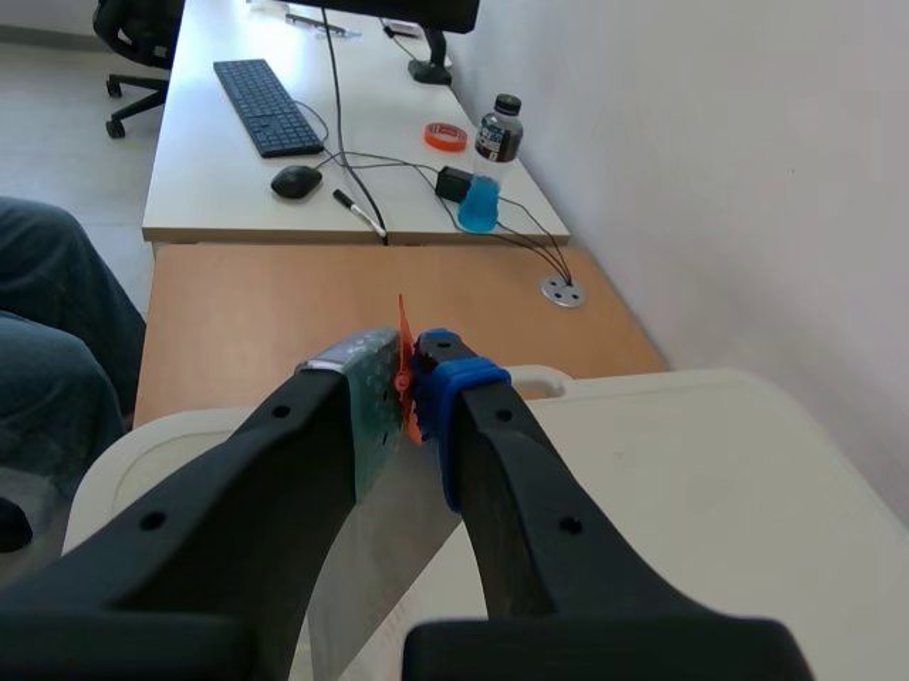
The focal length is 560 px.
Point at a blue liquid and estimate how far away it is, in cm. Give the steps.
Position in the image: (477, 213)
Edge pixels: (474, 231), (485, 178)
Apparent span = sqrt((485 - 474)^2 + (231 - 178)^2) = 54 px
True span ≈ 8.9 cm
Depth = focal length * true span / apparent span = 560 * 8.9 / 54 = 92.3 cm
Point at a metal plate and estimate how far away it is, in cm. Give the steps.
Position in the image: (563, 294)
Edge pixels: (542, 285), (583, 298)
Apparent span = sqrt((583 - 542)^2 + (298 - 285)^2) = 43 px
True span ≈ 7.0 cm
Depth = focal length * true span / apparent span = 560 * 7.0 / 43 = 91.2 cm
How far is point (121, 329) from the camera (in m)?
1.179
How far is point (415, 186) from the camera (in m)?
1.008
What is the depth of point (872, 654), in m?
0.326
